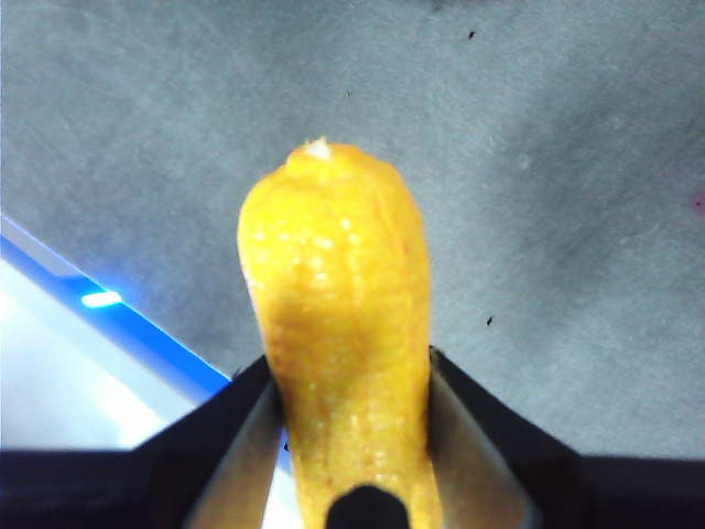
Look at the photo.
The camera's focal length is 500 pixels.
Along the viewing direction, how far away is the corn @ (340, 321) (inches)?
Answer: 3.7 inches
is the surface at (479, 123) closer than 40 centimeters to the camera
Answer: yes
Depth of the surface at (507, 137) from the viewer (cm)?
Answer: 28.7 centimeters
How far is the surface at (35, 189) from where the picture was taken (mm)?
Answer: 319 millimeters
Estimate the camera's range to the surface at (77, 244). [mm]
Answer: 322 millimeters
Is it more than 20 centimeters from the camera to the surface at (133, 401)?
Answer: yes
